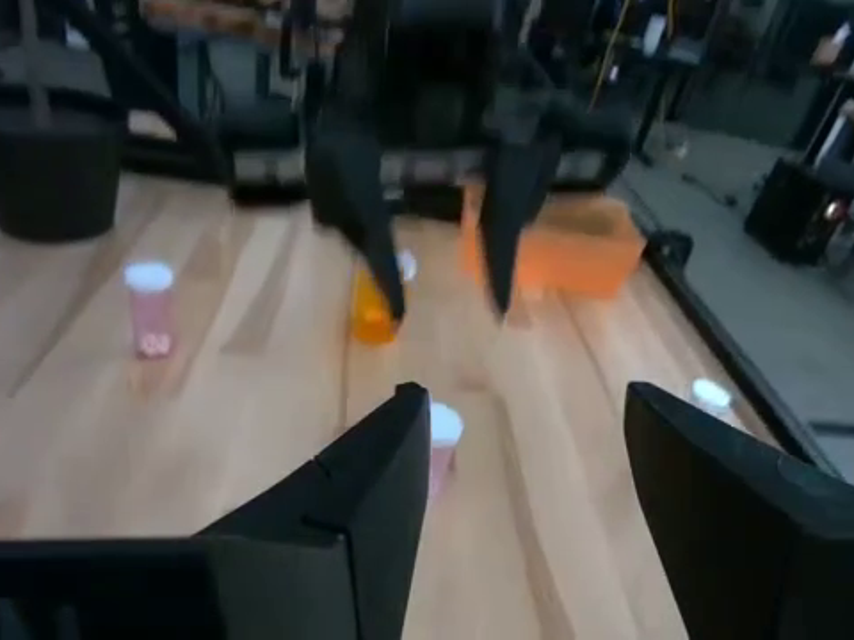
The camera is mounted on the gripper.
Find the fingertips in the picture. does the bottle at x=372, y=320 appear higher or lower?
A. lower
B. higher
B

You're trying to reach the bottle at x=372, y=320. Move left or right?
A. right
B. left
B

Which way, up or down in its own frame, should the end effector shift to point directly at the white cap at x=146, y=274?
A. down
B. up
A

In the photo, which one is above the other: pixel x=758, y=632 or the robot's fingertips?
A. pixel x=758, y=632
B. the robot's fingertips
B

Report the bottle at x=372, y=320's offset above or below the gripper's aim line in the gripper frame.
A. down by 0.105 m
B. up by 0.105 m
A

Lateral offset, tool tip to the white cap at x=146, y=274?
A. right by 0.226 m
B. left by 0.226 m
B

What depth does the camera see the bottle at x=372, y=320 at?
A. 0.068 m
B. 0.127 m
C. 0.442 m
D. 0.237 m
C

